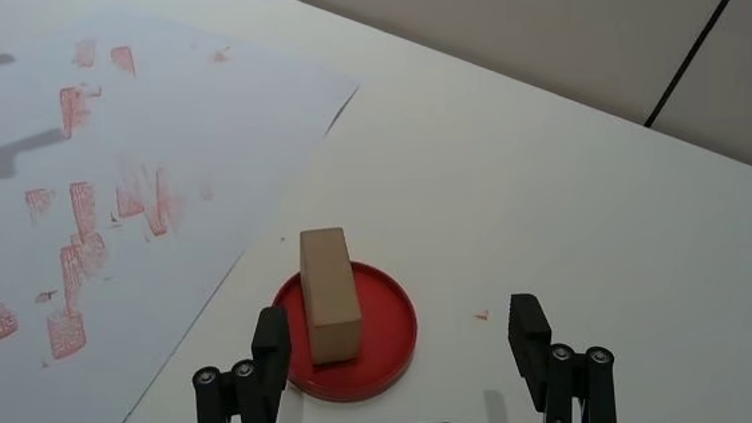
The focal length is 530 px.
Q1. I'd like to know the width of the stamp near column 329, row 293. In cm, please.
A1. It measures about 2.1 centimetres.

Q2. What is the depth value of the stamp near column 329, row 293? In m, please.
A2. Its depth is about 0.204 metres.

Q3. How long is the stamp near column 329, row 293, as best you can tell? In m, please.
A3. Maybe 0.055 metres.

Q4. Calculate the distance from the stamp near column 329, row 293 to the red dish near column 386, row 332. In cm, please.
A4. They're about 4.5 centimetres apart.

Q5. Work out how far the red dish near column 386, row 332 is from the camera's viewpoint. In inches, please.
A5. 9.3 inches or so.

